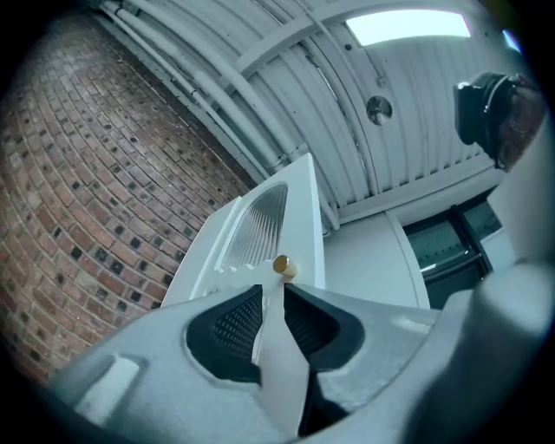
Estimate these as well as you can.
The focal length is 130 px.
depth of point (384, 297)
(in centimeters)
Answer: Estimated at 88.4 cm.
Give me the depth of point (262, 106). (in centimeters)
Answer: Roughly 70.3 cm.
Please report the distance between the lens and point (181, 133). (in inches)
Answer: Close to 25.9 in.
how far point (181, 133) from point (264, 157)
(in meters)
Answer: Looks like 0.610 m.
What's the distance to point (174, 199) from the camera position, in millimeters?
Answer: It's about 558 mm away.
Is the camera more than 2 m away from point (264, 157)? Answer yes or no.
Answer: no
